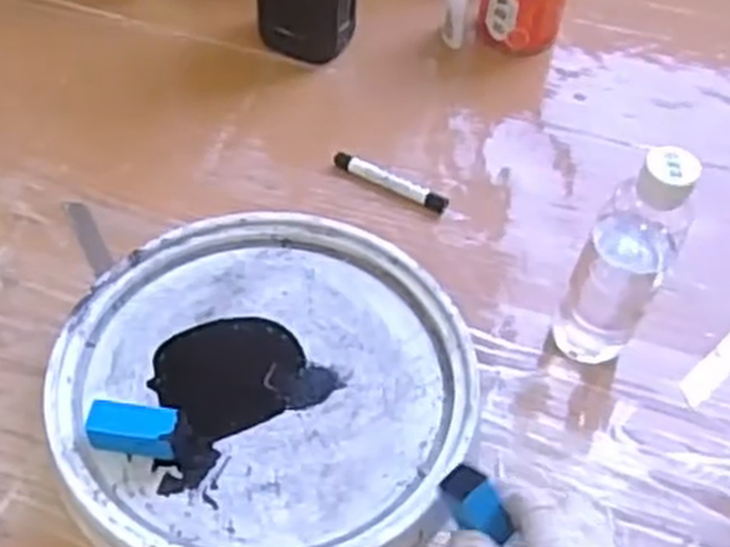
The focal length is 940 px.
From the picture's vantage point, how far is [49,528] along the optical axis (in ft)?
1.979

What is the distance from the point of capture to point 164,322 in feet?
2.263

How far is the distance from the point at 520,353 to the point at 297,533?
23.4cm

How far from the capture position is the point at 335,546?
57.6cm

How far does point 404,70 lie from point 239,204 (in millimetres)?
254

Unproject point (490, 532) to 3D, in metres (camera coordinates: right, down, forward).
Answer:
(0.076, 0.160, 0.582)

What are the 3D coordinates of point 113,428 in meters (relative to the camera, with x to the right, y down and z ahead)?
(-0.167, 0.103, 0.605)

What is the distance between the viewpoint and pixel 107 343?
0.676 meters

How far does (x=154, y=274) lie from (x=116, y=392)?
10.9cm

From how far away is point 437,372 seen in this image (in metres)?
0.672

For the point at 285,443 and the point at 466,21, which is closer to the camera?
the point at 285,443

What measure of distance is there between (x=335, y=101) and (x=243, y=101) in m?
0.096

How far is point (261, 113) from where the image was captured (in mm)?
926

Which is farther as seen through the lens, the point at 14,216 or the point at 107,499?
the point at 14,216

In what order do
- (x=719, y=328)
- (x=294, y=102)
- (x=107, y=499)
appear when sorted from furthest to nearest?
(x=294, y=102)
(x=719, y=328)
(x=107, y=499)

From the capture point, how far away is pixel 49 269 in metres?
0.752

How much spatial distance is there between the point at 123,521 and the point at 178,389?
0.111 metres

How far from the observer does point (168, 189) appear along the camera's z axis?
2.667 feet

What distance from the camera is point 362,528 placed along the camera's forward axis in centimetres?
59.0

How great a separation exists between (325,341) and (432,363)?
79 mm

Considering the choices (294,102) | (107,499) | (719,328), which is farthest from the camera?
(294,102)

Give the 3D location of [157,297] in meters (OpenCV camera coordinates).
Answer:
(-0.160, 0.019, 0.705)
